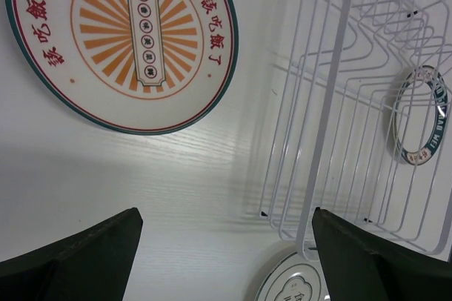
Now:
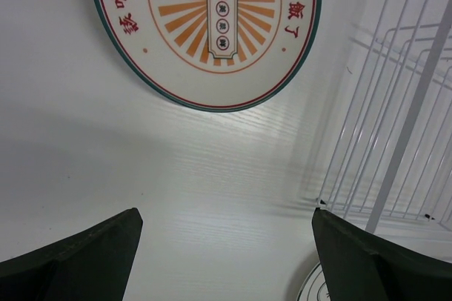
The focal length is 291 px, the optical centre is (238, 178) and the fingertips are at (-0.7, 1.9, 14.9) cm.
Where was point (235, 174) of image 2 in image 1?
[175, 194]
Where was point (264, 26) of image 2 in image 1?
[189, 55]
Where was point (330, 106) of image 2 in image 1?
[260, 124]
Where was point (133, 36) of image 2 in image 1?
[58, 68]
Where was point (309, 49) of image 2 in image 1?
[232, 74]
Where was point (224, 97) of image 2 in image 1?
[156, 121]
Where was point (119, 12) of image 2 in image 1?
[43, 46]
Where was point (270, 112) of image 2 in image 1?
[204, 133]
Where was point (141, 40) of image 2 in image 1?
[67, 71]
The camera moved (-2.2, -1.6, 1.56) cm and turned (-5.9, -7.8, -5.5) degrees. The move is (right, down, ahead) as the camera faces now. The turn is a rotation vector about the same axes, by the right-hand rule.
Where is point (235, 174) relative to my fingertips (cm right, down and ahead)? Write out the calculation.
In image 1: (175, 194)
Lens distortion: small
Without the rotation = (175, 194) rotated by (5.9, 7.8, 5.5) degrees = (216, 160)
Shift in x = 216 - 235 = -19 px
Pixels from centre = 216 - 238 = -22 px
Depth = (focal length × move right - pixels from centre × move ahead) / shift = (291 × (-2.2) - (-22) × 1.56) / (-19) = (-640.2 - (-34.32)) / (-19) = -605.88 / (-19) = 31.9 cm
Right of the camera = (x - centre x) × depth / focal length = (235 - 238) × 31.9 / 291 = -0.3 cm
Down from the camera = (y - centre y) × depth / focal length = (174 - 178) × 31.9 / 291 = -0.4 cm
Offset = (right, down, depth) - fingertips = (-0.3, -0.4, 31.9) - (-0.7, 1.9, 14.9) = (0.4, -2.3, 17.0) cm
If I closed now, would that point be between the fingertips? no
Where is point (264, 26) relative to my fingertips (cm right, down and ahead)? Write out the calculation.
In image 1: (189, 55)
Lens distortion: small
Without the rotation = (189, 55) rotated by (5.9, 7.8, 5.5) degrees = (241, 17)
Shift in x = 241 - 264 = -23 px
Pixels from centre = 241 - 238 = 3 px
Depth = (focal length × move right - pixels from centre × move ahead) / shift = (291 × (-2.2) - 3 × 1.56) / (-23) = (-640.2 - 4.68) / (-23) = -644.88 / (-23) = 28.0 cm
Right of the camera = (x - centre x) × depth / focal length = (264 - 238) × 28.0 / 291 = 2.5 cm
Down from the camera = (y - centre y) × depth / focal length = (26 - 178) × 28.0 / 291 = -14.6 cm
Offset = (right, down, depth) - fingertips = (2.5, -14.6, 28.0) - (-0.7, 1.9, 14.9) = (3.2, -16.5, 13.1) cm
If I closed now, would that point be between the fingertips? no
